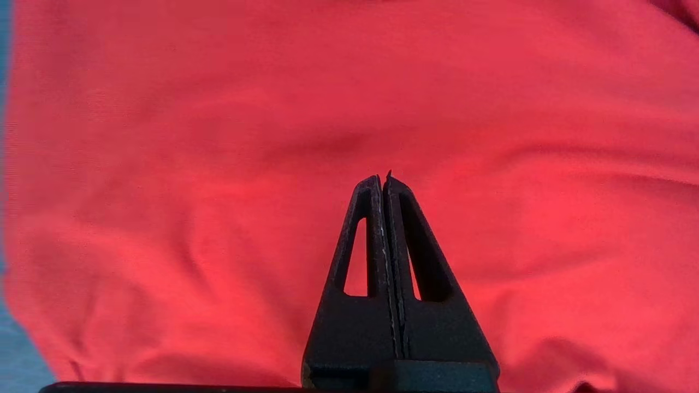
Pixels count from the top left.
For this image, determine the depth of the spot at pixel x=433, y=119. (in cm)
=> about 16.6 cm
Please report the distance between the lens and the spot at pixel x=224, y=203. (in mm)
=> about 164 mm
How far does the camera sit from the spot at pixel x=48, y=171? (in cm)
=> about 15.0 cm
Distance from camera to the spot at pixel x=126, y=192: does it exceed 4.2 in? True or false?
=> true
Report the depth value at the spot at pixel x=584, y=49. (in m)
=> about 0.163 m
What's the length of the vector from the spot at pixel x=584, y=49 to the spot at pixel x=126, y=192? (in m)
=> about 0.220 m
